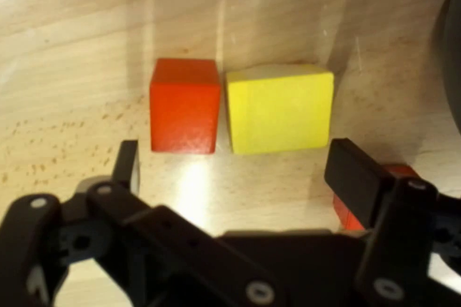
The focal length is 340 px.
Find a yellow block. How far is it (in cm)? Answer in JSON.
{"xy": [279, 93], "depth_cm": 13.1}
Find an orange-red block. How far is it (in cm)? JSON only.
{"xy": [185, 83], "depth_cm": 13.3}
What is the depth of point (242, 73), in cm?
14.7
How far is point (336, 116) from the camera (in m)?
0.172
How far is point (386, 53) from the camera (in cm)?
15.5
